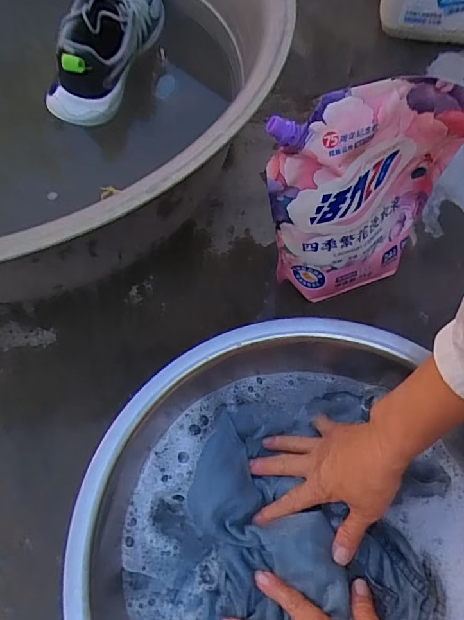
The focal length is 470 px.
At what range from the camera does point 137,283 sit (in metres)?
0.635

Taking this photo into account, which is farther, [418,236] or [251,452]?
[418,236]

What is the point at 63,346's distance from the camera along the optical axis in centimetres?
60.3

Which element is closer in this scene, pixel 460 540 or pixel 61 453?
pixel 460 540

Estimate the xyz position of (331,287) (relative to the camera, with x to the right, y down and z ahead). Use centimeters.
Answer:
(12.6, -2.8, 58.7)

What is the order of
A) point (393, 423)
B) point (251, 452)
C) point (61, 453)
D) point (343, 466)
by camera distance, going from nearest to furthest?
1. point (393, 423)
2. point (343, 466)
3. point (251, 452)
4. point (61, 453)

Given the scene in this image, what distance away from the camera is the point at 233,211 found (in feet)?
2.215

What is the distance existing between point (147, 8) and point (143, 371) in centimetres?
54.4

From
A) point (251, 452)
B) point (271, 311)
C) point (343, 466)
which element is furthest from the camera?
point (271, 311)

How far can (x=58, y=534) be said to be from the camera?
1.684 ft

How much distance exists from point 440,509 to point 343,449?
0.119 metres

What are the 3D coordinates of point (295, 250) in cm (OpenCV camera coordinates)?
(7.3, -6.8, 53.4)

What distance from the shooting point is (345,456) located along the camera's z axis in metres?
0.396

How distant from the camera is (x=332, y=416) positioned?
487 millimetres

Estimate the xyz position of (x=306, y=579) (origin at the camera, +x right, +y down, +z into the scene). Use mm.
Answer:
(63, 228, 390)

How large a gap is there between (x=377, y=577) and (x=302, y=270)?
0.330m

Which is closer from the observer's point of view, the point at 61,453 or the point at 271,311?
the point at 61,453

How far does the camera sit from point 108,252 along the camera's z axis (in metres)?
0.533

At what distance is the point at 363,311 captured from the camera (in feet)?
2.005

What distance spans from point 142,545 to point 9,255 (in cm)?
27.4

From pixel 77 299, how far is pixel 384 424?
16.90 inches

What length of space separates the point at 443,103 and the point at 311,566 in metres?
0.429

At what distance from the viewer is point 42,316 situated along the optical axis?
0.618 m
